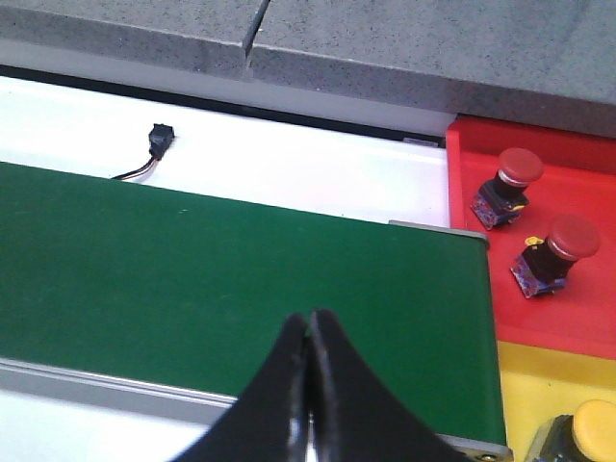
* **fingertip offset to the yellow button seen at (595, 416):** right: 17 centimeters / down: 14 centimeters / forward: 13 centimeters
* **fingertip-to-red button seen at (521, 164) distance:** 35 centimeters
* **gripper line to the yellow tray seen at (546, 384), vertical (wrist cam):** down: 18 centimeters
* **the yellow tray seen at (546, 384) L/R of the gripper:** right
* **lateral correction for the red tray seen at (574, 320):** right
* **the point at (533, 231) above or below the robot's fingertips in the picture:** above
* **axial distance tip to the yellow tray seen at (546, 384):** 20 centimeters
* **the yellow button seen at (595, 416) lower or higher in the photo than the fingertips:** lower
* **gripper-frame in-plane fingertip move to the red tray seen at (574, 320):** right: 22 centimeters / down: 15 centimeters
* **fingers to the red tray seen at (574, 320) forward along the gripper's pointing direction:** 25 centimeters
